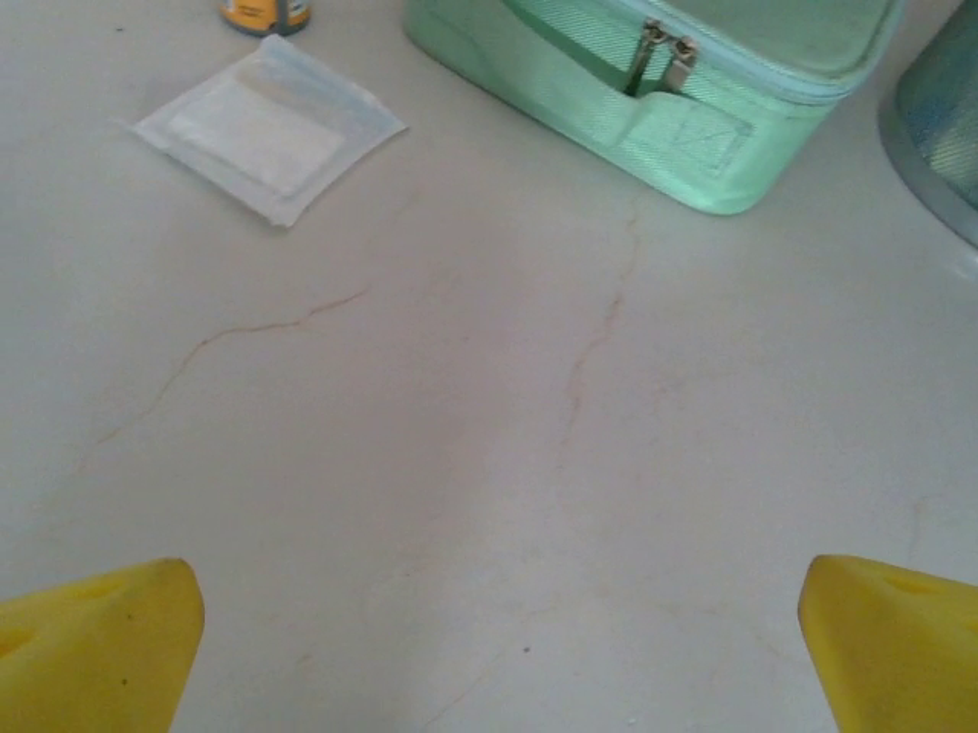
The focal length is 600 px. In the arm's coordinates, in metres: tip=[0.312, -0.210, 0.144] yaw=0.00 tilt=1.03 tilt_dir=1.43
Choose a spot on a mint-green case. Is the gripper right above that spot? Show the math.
Mint-green case: at (700, 95)
Spot straight below the gripper: (415, 671)
Error right in the picture ≈ 0.116 m
Error up in the picture ≈ 0.244 m
Picture right, in the arm's axes = (cos(yaw), sin(yaw)) = (cos(0.00), sin(0.00)) = (1.000, 0.000)
Picture up, in the arm's axes = (-sin(yaw), cos(yaw)) = (0.000, 1.000)
Move = error right × picture right + error up × picture up = 0.116 × (1.000, 0.000) + 0.244 × (0.000, 1.000) = (0.116, 0.244) m
New position = tip + move = (0.312, -0.210) + (0.116, 0.244) = (0.428, 0.034) m
Distance to move = √(0.116² + 0.244²) = 0.270 m
Lined up (within 0.02 m)? 0.270 ≥ 0.02, so no
